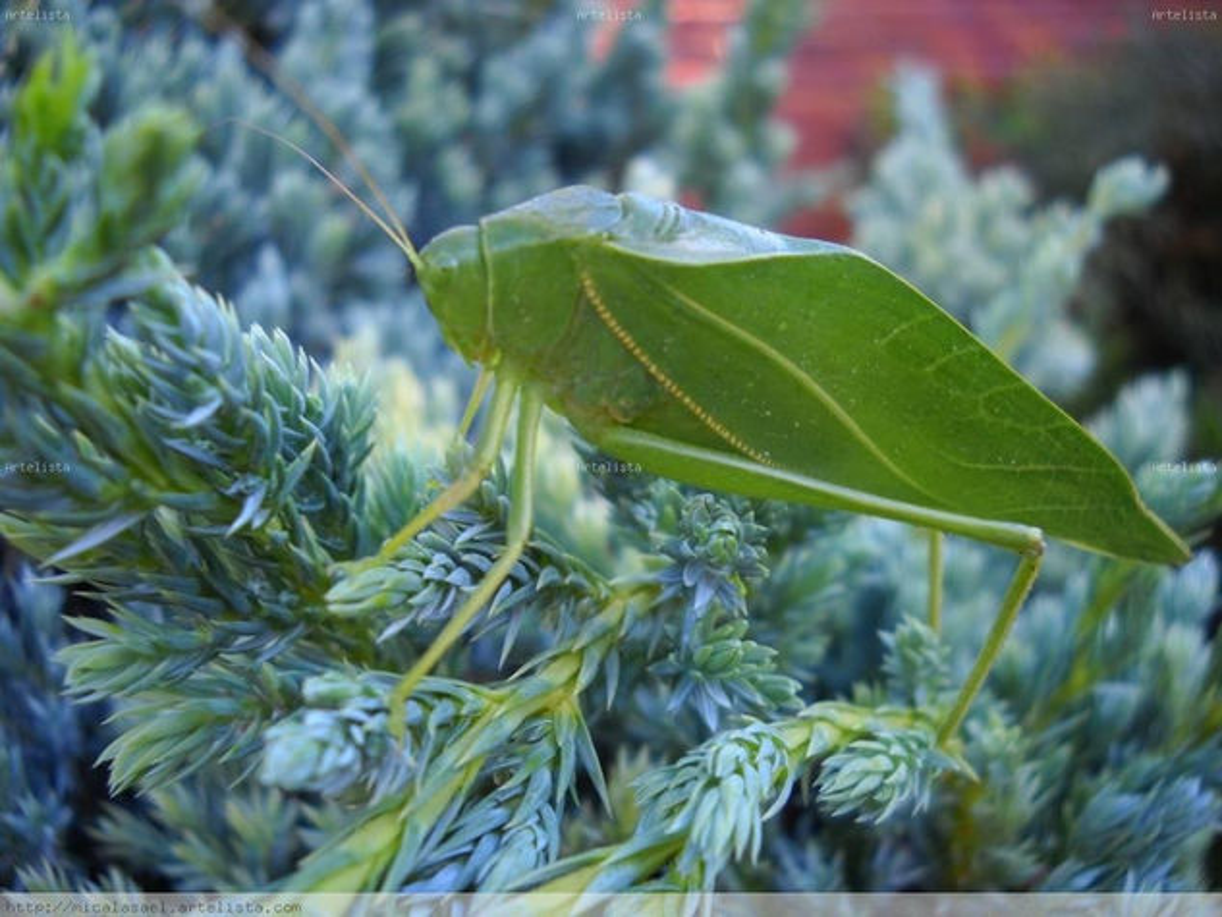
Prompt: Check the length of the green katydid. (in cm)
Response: Looks like 6 centimetres.

